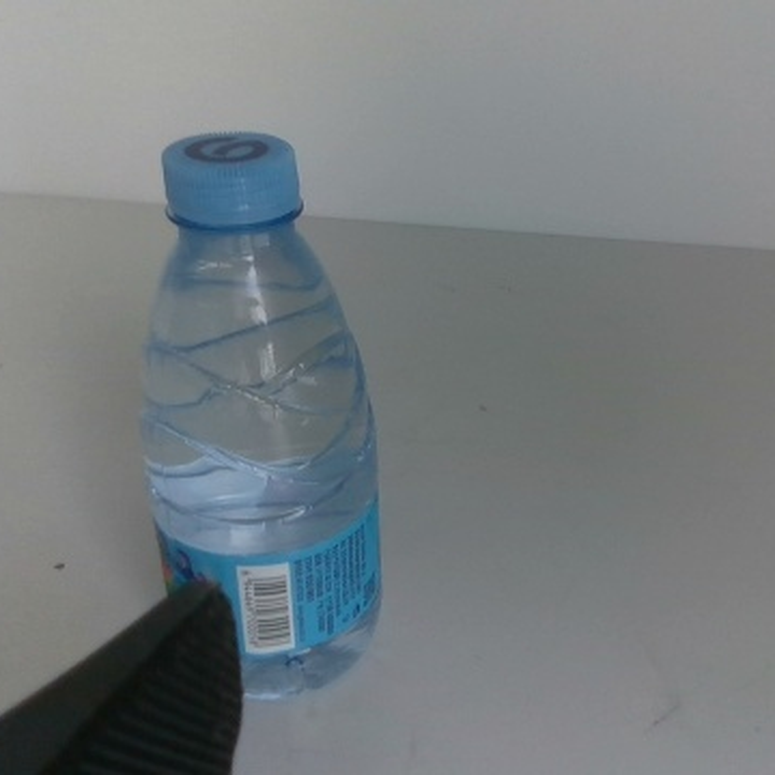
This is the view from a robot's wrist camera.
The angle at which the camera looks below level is 30°.
